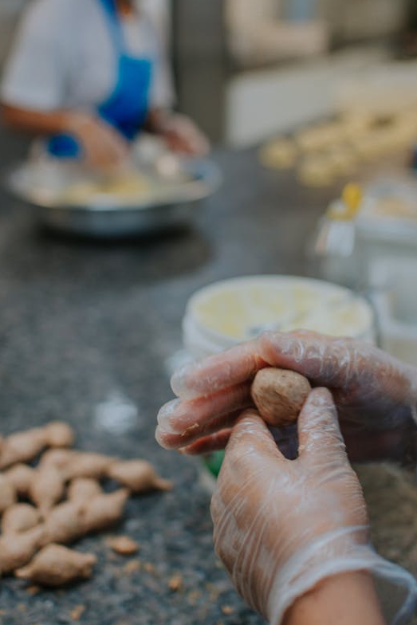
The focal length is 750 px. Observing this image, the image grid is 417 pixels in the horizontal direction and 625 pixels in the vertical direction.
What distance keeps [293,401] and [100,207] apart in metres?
1.37

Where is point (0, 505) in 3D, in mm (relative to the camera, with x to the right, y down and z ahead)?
(-270, 250, 991)

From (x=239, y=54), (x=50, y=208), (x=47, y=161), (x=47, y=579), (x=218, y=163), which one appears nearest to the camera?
(x=47, y=579)

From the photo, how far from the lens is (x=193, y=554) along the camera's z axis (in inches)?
37.9

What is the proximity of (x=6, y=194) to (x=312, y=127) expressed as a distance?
5.60ft

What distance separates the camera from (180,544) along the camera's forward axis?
980 millimetres

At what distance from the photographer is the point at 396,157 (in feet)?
11.0

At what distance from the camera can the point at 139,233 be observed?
6.87 feet

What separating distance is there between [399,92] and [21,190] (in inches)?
132

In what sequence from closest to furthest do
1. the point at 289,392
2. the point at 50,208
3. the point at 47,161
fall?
the point at 289,392 → the point at 50,208 → the point at 47,161

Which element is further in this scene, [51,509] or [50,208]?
[50,208]

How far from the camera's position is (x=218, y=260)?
2.00 metres

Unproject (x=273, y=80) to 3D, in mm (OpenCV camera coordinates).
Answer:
(540, -1938, 6170)

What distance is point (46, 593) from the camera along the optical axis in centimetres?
89

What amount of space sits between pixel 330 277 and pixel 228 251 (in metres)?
0.44

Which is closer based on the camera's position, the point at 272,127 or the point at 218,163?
the point at 218,163

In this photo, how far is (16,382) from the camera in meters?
1.36

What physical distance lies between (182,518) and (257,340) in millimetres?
350

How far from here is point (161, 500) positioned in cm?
107

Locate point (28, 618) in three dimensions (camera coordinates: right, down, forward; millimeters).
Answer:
(-200, 338, 852)

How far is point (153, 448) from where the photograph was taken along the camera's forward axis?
1.17 metres

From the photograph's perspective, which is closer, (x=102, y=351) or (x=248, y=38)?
(x=102, y=351)

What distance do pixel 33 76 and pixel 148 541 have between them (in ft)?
6.59
